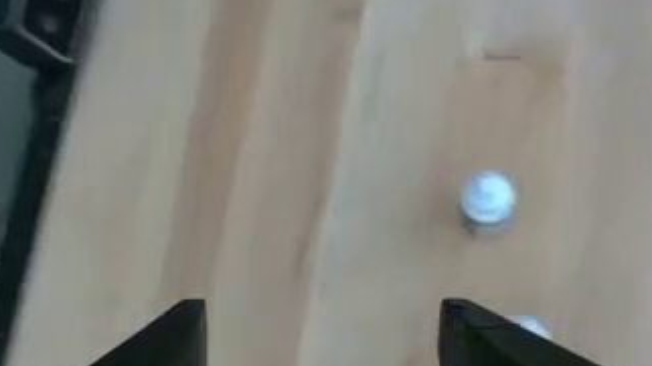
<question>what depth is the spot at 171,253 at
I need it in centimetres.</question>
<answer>Around 29.5 cm.</answer>
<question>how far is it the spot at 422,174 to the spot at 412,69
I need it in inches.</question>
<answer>It comes to 1.9 in.</answer>
